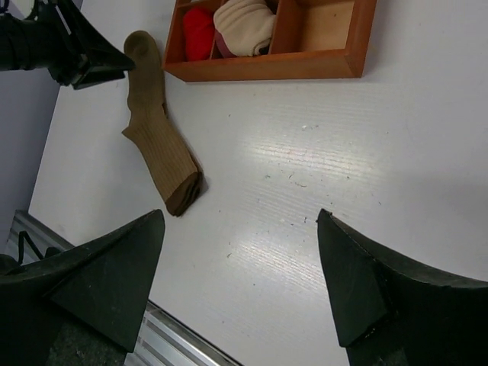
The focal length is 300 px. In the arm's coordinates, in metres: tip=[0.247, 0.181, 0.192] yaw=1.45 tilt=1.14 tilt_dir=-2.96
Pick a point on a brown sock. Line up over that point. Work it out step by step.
Brown sock: pixel (177, 174)
Going straight down, the gripper lands at: (346, 227)
Error right in the picture ≈ -0.224 m
Error up in the picture ≈ 0.073 m
Picture right, in the arm's axes = (cos(yaw), sin(yaw)) = (cos(1.45), sin(1.45)) = (0.121, 0.993)
Picture up, in the arm's axes = (-sin(yaw), cos(yaw)) = (-0.993, 0.121)
Move = error right × picture right + error up × picture up = -0.224 × (0.121, 0.993) + 0.073 × (-0.993, 0.121) = (-0.100, -0.214) m
Goal = tip + move = (0.247, 0.181) + (-0.100, -0.214) = (0.147, -0.033) m
Length of the move = √((-0.100)² + (-0.214)²) = 0.236 m
Lined up before moving (within 0.02 m)? 0.236 ≥ 0.02, so no
